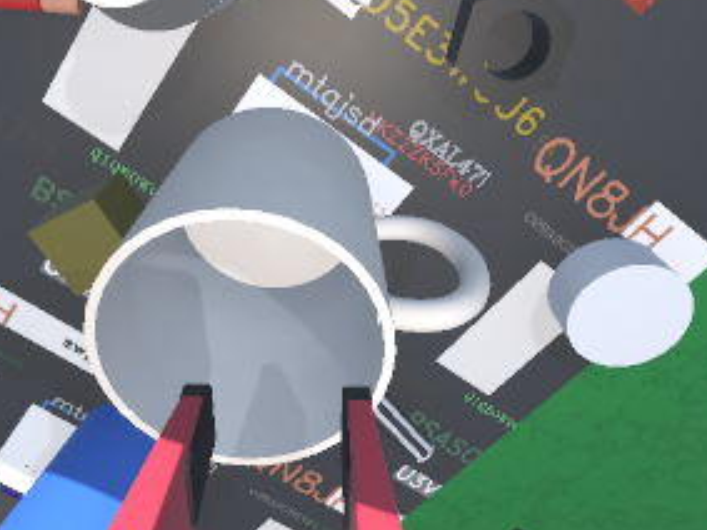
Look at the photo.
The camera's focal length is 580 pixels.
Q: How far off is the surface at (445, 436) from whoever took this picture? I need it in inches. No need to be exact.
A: 13
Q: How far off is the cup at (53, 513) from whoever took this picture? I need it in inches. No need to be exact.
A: 9
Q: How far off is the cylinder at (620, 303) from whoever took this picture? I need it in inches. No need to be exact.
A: 10
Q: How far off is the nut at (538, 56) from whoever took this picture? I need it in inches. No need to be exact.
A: 9
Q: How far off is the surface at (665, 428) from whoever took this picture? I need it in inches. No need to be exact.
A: 51
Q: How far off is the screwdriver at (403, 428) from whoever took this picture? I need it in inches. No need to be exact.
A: 12
